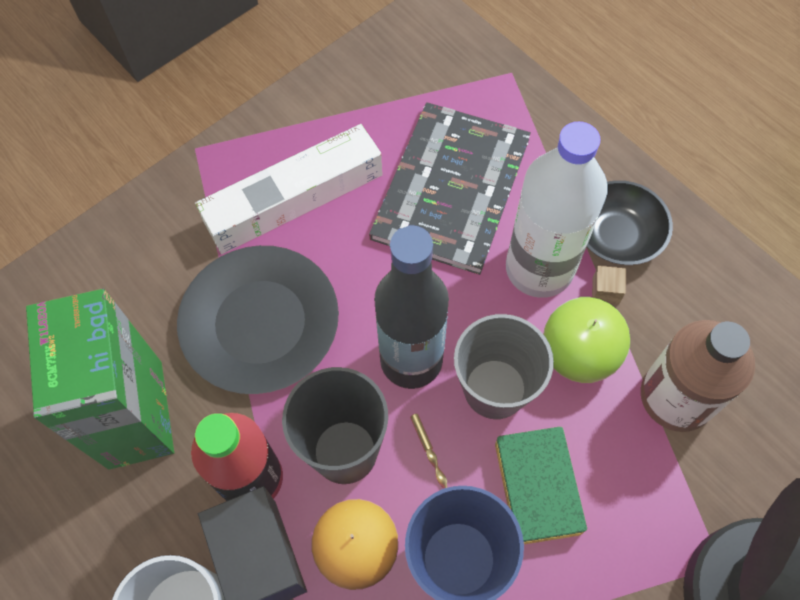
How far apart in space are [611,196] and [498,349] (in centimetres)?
21.1

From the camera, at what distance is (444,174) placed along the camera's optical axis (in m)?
0.870

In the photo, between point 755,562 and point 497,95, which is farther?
point 497,95

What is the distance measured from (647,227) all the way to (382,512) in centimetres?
39.4

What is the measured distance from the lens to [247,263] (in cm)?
83.2

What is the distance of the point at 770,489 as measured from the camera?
29.39 inches

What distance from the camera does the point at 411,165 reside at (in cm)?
87.5

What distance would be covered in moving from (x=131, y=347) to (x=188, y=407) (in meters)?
0.110

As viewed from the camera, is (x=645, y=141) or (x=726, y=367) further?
(x=645, y=141)

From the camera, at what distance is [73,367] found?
0.625m

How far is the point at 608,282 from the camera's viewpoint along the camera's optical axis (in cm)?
80.3

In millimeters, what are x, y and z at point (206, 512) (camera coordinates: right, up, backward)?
(-155, -171, -676)

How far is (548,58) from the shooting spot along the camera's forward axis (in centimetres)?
206.1

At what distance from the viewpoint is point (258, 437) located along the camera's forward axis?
660 millimetres

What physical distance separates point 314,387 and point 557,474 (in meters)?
0.225

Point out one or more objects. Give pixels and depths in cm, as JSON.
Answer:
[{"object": "cup", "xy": [502, 365], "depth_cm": 79.3}]

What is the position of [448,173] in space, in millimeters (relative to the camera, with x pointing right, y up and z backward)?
(50, 131, -871)

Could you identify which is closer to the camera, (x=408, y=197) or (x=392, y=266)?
(x=392, y=266)
